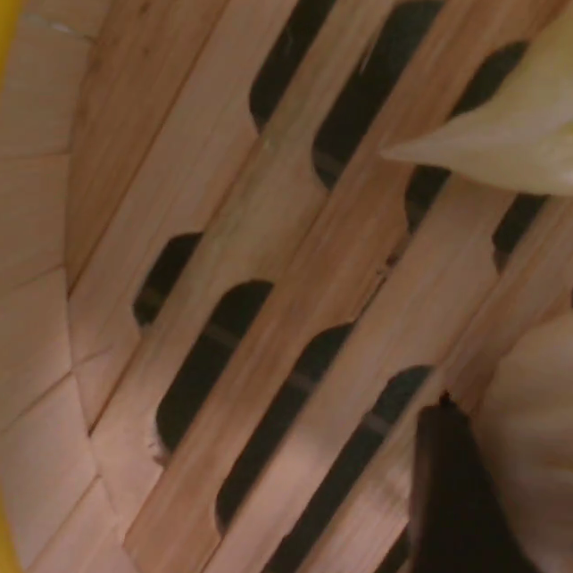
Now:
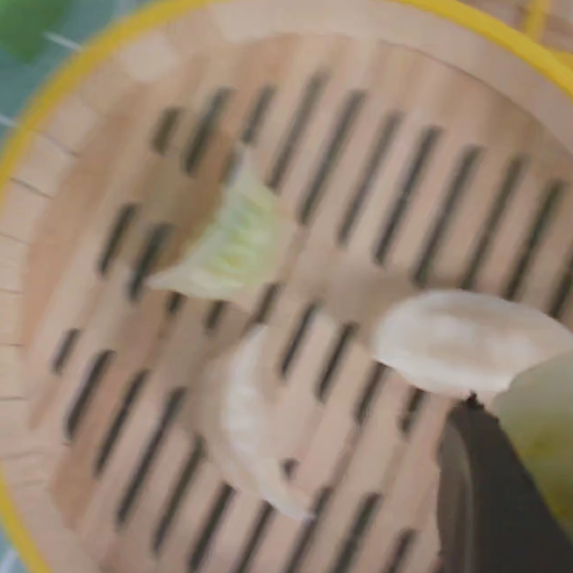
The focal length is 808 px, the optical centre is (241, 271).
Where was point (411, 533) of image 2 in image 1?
out of view
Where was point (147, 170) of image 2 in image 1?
out of view
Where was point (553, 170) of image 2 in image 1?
out of view
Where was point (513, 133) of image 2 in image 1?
out of view
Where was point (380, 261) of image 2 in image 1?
out of view
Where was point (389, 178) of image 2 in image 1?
out of view
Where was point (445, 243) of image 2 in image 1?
out of view
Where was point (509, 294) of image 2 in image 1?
out of view
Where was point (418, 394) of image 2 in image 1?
out of view
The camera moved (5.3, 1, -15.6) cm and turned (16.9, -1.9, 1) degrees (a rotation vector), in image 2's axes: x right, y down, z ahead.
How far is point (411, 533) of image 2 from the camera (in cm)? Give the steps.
Match in image 1: out of view, so can't triangulate
Depth by eye ≈ 26.5 cm
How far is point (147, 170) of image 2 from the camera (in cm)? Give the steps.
Match in image 1: out of view, so can't triangulate
Depth by eye ≈ 28.8 cm
